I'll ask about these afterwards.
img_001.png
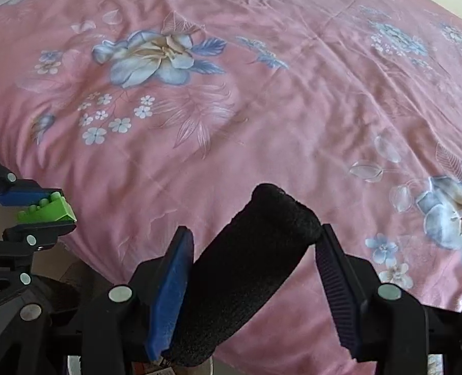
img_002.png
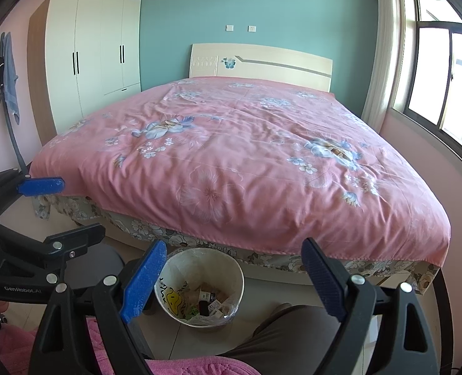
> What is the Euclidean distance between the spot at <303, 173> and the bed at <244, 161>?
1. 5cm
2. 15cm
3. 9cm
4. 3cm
2
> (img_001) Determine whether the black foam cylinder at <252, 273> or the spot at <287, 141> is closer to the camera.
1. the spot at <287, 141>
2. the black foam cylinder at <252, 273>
2
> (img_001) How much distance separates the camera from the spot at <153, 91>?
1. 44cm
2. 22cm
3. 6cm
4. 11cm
1
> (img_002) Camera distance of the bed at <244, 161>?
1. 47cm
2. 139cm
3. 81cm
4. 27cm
1
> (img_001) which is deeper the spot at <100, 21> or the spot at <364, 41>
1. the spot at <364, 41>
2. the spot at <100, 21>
1
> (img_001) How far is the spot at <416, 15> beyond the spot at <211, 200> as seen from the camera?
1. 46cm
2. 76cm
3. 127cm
2
